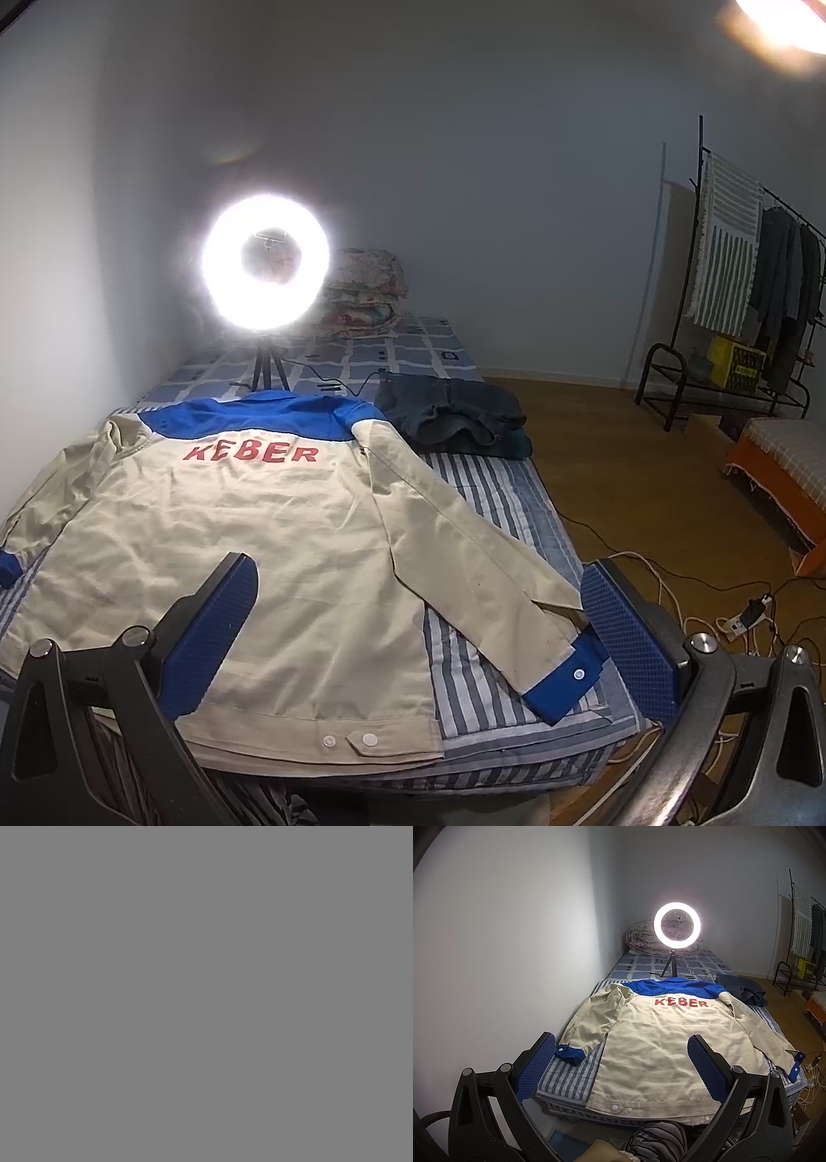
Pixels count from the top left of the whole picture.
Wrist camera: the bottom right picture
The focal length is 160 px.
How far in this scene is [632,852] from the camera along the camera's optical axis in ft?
4.531

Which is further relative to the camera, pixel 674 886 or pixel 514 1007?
pixel 674 886

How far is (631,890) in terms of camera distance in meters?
1.619

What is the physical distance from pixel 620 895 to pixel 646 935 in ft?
1.484

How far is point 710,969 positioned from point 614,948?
0.807 m

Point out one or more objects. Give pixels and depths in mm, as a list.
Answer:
- jacket (661,1041): 521 mm
- striped bed (565,1082): 386 mm

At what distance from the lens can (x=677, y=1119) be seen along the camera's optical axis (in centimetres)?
26.6

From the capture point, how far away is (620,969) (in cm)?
118.8

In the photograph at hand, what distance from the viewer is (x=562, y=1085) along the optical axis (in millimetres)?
374

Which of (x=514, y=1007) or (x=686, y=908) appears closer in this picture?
(x=514, y=1007)

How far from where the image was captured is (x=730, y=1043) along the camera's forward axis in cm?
45.1

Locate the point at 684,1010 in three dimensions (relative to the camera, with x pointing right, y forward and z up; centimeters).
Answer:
(28.5, 65.7, -9.5)

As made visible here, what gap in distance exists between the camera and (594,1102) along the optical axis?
0.327 metres

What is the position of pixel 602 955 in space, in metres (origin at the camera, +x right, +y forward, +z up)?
(-0.114, 0.986, 0.213)

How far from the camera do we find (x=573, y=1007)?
2.240 ft

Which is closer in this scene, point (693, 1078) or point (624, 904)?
point (693, 1078)

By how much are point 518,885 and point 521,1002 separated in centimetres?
32.9

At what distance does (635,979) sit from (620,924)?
0.652 meters
